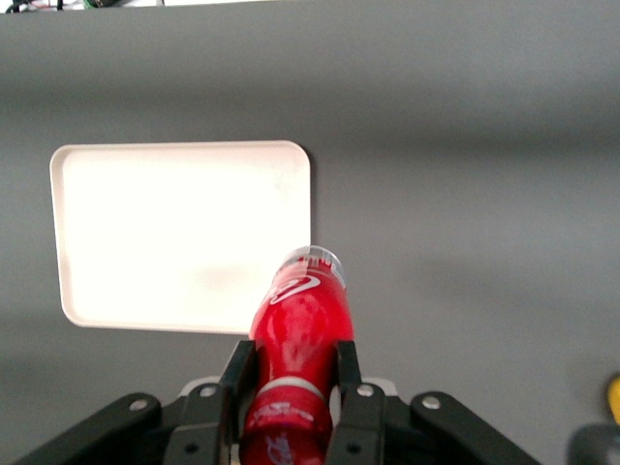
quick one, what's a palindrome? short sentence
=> It's a word or phrase that reads the same forwards and backwards.
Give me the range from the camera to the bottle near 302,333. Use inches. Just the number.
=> 5.6
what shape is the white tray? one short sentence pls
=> It's a rectangle with rounded corners.
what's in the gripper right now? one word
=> Bottle
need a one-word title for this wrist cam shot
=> Grasp
